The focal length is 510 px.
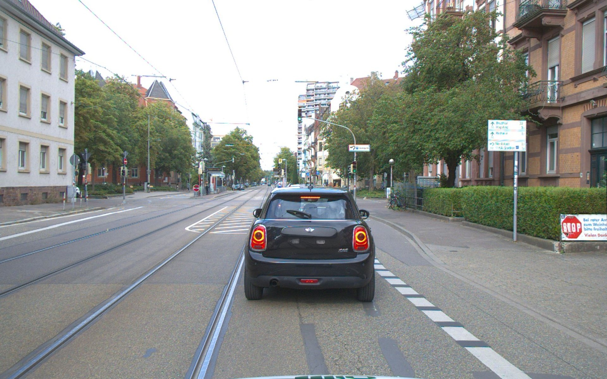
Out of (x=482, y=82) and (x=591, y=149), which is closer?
(x=591, y=149)

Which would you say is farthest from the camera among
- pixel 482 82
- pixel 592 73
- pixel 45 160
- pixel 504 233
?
pixel 45 160

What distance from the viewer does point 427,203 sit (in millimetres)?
23249

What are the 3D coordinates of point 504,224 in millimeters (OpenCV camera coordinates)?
(5540, 1024, 14444)

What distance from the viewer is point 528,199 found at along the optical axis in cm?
1261

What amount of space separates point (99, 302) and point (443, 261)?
665 centimetres

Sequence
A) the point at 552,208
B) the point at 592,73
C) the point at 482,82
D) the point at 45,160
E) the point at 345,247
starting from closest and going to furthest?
1. the point at 345,247
2. the point at 552,208
3. the point at 592,73
4. the point at 482,82
5. the point at 45,160

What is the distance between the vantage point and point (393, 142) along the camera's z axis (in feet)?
75.5

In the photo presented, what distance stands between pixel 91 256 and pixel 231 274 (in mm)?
3738

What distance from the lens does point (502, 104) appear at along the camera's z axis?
22.2 m

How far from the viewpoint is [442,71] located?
2224cm

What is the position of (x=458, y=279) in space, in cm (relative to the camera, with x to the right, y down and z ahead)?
(251, 148, 854)

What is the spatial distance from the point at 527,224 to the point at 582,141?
29.8 ft

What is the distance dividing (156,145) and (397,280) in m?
71.7

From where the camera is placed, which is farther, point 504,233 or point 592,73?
point 592,73

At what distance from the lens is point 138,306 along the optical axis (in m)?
6.39

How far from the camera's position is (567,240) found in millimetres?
11758

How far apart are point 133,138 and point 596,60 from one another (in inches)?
2271

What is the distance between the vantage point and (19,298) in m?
6.83

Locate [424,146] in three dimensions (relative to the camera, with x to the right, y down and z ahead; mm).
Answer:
(4774, -1559, 21030)

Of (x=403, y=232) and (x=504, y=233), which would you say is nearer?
(x=504, y=233)

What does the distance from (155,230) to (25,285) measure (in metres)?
8.95

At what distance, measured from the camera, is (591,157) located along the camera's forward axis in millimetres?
19705
